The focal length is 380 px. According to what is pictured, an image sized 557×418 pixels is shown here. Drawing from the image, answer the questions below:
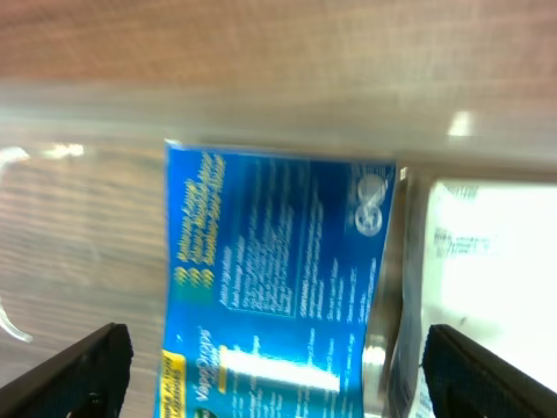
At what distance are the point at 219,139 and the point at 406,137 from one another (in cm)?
8.0

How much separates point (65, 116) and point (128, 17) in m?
0.056

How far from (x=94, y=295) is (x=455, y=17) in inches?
8.10

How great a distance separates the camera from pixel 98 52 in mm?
173

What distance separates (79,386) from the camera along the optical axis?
0.072m

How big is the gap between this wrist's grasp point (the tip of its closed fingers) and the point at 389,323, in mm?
84

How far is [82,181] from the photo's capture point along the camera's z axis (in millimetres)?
183

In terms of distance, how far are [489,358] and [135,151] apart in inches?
6.28

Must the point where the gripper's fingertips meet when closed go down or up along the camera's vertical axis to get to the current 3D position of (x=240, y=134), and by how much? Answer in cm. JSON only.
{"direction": "up", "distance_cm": 6.8}

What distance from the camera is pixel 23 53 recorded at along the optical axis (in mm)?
180

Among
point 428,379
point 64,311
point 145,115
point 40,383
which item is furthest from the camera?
point 64,311

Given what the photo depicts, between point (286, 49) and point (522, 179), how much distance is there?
109mm

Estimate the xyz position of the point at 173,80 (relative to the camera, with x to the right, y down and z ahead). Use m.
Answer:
(-0.047, -0.058, 0.169)

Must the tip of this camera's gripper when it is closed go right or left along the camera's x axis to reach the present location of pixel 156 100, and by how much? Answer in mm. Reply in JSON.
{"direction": "left", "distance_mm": 54}

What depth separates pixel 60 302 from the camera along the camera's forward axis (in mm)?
194

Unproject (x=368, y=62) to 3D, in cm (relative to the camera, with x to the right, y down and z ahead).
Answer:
(3.7, -6.0, 15.4)

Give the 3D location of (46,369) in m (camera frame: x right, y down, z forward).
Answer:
(-0.042, 0.029, 0.068)

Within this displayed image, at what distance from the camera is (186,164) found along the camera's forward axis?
134mm

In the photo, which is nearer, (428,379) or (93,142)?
(428,379)

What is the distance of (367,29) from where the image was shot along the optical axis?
5.99 inches

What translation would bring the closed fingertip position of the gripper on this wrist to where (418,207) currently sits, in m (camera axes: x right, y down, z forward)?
(0.058, -0.035, 0.056)

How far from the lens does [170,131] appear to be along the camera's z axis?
6.76 inches

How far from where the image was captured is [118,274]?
18.5 cm

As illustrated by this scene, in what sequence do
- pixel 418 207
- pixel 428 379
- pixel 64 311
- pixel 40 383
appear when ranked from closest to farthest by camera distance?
pixel 40 383, pixel 428 379, pixel 418 207, pixel 64 311

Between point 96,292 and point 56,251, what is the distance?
1.18 inches

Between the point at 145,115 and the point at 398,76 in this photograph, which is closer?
the point at 398,76

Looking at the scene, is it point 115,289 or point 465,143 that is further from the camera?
point 115,289
